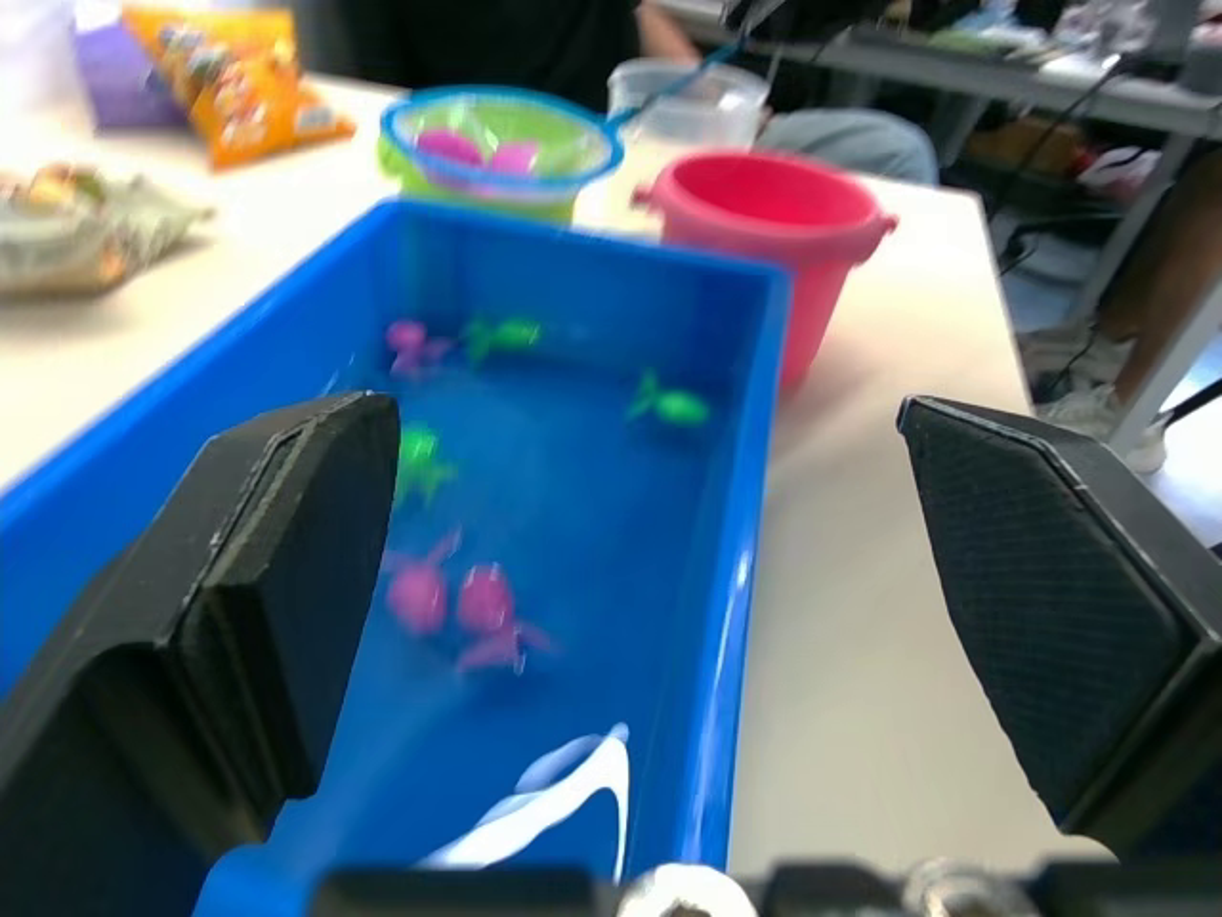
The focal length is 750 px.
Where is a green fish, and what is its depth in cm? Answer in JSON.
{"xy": [680, 409], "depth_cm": 33.1}
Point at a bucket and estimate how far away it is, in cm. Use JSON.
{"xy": [787, 211], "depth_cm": 40.9}
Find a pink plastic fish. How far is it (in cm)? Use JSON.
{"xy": [485, 600], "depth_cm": 23.6}
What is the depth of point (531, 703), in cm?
21.8
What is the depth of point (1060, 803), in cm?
6.6
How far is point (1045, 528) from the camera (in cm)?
6.7
